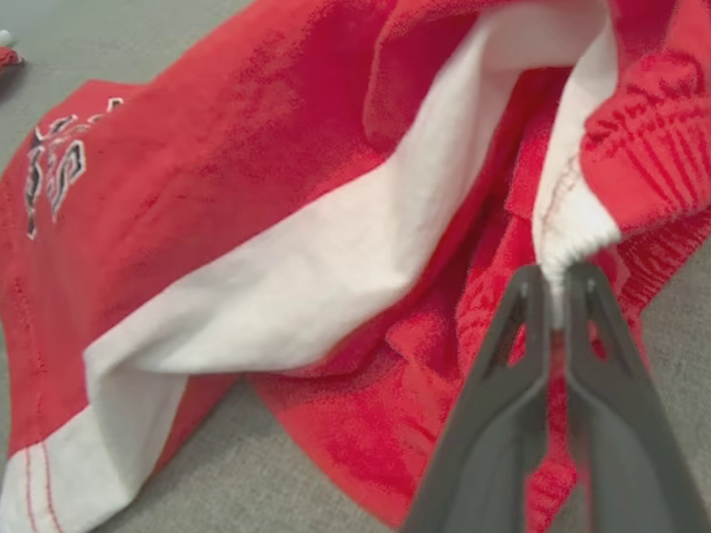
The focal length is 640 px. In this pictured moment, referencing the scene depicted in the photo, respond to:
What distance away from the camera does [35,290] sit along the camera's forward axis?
0.736 ft

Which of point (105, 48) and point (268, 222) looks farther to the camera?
point (105, 48)

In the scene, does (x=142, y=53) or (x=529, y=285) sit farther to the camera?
(x=142, y=53)

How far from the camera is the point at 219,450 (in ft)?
0.678

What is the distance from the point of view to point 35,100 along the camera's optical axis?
43.7 cm

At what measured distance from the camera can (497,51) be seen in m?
0.121

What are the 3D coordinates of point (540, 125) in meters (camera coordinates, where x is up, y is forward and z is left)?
(0.029, 0.126, -0.037)

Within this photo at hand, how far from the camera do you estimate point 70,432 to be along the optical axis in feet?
0.673

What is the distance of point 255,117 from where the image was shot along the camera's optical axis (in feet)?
0.514

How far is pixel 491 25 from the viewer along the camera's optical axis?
0.118m

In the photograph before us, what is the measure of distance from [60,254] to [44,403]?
0.157 ft

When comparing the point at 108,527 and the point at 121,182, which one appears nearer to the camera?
the point at 121,182

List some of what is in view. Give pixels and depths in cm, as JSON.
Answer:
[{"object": "garment", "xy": [326, 157], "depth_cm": 15.9}]

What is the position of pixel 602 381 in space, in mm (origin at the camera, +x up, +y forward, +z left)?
(-14, 73, -29)

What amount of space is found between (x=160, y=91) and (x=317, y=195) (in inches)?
1.82

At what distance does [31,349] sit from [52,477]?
4.2 cm

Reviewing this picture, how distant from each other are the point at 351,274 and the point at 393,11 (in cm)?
6.0

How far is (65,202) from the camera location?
0.634 feet
